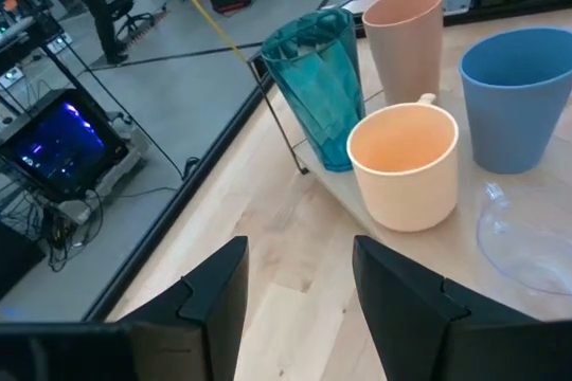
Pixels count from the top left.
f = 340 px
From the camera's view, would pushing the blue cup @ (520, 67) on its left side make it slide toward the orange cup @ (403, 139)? no
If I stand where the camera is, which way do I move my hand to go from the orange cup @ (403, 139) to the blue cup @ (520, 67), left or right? right
